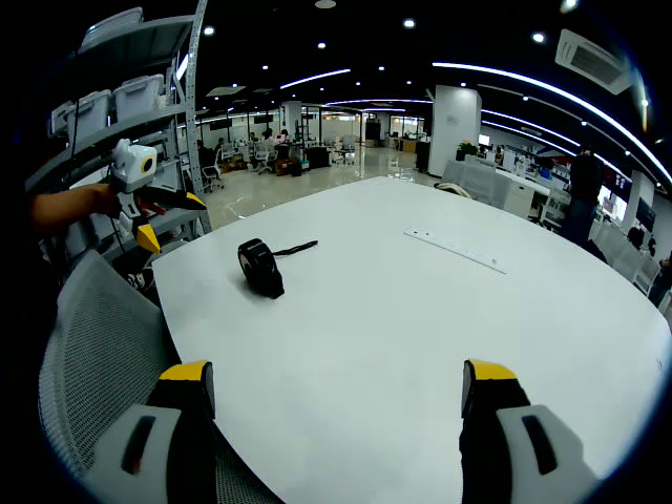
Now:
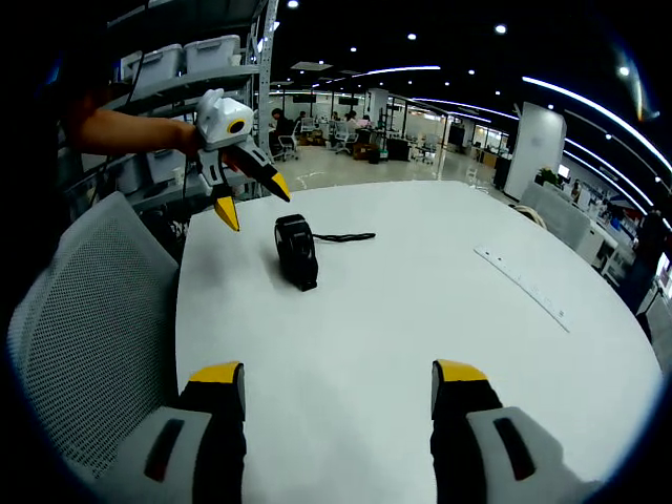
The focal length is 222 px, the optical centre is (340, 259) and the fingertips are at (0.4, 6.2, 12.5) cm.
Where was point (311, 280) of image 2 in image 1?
[279, 289]
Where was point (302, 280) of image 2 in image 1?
[272, 291]
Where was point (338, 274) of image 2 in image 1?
[298, 282]
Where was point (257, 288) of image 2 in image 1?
[236, 307]
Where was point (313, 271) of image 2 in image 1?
[278, 282]
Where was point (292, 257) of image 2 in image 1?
[258, 275]
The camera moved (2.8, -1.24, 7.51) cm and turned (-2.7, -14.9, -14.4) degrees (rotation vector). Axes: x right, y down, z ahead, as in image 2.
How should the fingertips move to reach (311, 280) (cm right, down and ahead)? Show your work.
In image 1: (279, 289)
Lens distortion: too large to triangulate
Estimated depth ≈ 31.4 cm
Right of the camera = (x - centre x) × depth / focal length = (311 - 340) × 31.4 / 222 = -4.1 cm
Down from the camera = (y - centre y) × depth / focal length = (280 - 259) × 31.4 / 222 = 3.0 cm
From the fingertips = (right, down, depth) - fingertips = (-4.1, 3.0, 31.4) - (0.4, 6.2, 12.5) = (-4.5, -3.2, 18.9) cm
Is that point where the fingertips would close? no
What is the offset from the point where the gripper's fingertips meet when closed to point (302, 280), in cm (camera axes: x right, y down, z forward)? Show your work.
In image 1: (272, 291)
Lens distortion: too large to triangulate
Estimated depth ≈ 30.9 cm
Right of the camera = (x - centre x) × depth / focal length = (302 - 340) × 30.9 / 222 = -5.3 cm
Down from the camera = (y - centre y) × depth / focal length = (280 - 259) × 30.9 / 222 = 2.9 cm
From the fingertips = (right, down, depth) - fingertips = (-5.3, 2.9, 30.9) - (0.4, 6.2, 12.5) = (-5.7, -3.3, 18.4) cm
Is that point where the fingertips would close? no
